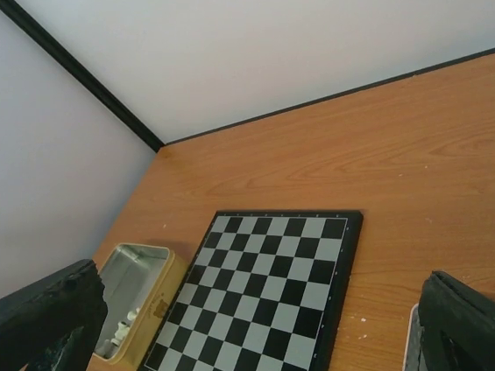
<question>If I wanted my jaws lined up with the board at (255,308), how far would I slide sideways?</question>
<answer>11 mm to the left.</answer>
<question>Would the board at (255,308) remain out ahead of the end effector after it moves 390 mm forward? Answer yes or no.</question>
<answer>No.</answer>
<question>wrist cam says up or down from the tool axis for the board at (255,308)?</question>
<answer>Down.</answer>
